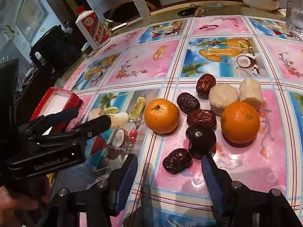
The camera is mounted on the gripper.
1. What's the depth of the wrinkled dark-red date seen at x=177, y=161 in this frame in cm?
12.0
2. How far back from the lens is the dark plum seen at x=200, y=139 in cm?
11.4
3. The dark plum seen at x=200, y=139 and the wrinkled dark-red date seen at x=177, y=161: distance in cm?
2.8
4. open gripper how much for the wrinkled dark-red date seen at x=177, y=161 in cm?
2.7
